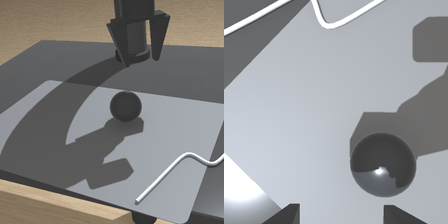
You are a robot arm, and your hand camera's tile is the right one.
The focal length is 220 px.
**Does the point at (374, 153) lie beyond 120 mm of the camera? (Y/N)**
Y

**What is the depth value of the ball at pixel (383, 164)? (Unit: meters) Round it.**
0.17 m

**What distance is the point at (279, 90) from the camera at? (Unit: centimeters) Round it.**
22 cm

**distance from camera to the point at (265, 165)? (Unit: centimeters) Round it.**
22 cm

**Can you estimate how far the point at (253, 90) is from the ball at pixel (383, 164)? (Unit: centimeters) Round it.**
15 cm

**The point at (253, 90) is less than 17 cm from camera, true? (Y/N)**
N

